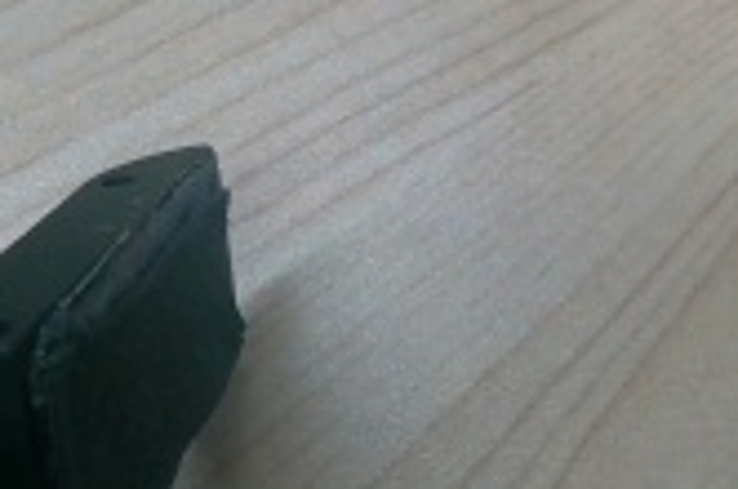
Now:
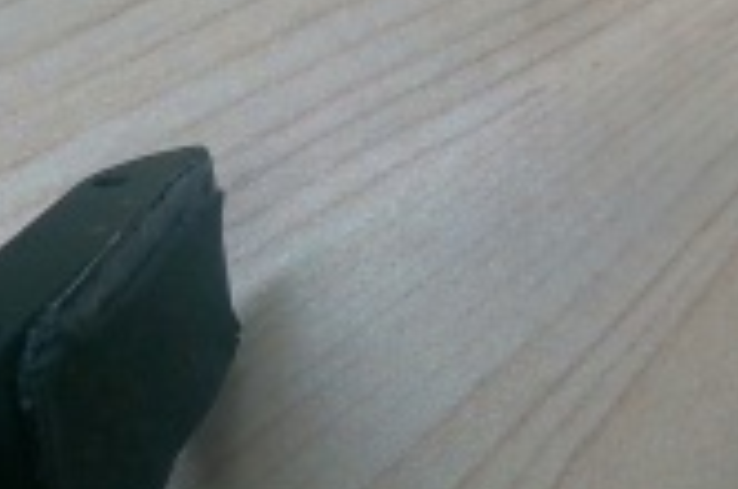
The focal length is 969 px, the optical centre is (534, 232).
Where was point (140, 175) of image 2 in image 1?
[145, 174]
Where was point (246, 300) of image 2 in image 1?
[252, 296]
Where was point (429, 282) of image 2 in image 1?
[433, 273]
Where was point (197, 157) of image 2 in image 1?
[202, 157]
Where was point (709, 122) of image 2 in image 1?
[706, 109]
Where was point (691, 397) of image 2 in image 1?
[697, 381]
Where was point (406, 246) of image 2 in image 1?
[410, 239]
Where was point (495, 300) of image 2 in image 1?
[500, 289]
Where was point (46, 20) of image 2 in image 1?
[44, 23]
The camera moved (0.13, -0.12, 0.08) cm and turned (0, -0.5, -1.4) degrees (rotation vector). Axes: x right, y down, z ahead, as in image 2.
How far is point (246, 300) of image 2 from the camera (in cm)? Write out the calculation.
Same point in image 1: (252, 296)
Lens distortion: small
Without the rotation = (252, 296) rotated by (0, 0.5, 1.4) degrees = (260, 289)
Disparity in x = 260 - 246 = 14 px
Pixels from centre = 260 - 534 = -274 px
Depth = (focal length × move right - pixels from centre × move ahead) / disparity = (969 × 0.13 - (-274) × 0.08) / 14 = (125.97 - (-21.92)) / 14 = 147.89 / 14 = 10.6 cm
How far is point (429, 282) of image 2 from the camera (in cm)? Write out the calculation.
Same point in image 1: (433, 273)
Lens distortion: small
Without the rotation = (433, 273) rotated by (0, 0.5, 1.4) degrees = (441, 271)
Disparity in x = 441 - 429 = 12 px
Pixels from centre = 441 - 534 = -93 px
Depth = (focal length × move right - pixels from centre × move ahead) / disparity = (969 × 0.13 - (-93) × 0.08) / 12 = (125.97 - (-7.44)) / 12 = 133.41 / 12 = 11.1 cm
